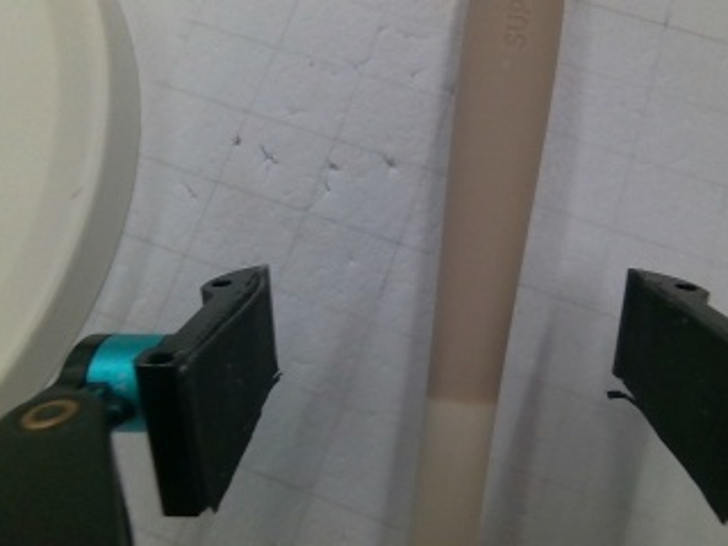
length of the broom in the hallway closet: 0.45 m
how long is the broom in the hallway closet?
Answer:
the broom in the hallway closet is 0.45 m long.
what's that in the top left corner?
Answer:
it's part of a smooth, off-white object with a rounded rim, maybe a plate or bowl.
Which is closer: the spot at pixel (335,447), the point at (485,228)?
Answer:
point at (485,228)
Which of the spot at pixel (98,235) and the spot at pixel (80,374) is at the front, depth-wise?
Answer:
spot at pixel (80,374)
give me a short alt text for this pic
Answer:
a black robot gripper hovers over a long beige-brown object on a white surface with faint grid lines.
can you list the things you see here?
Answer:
long beige-brown strip, round off-white object, black gripper fingers, white gridded surface
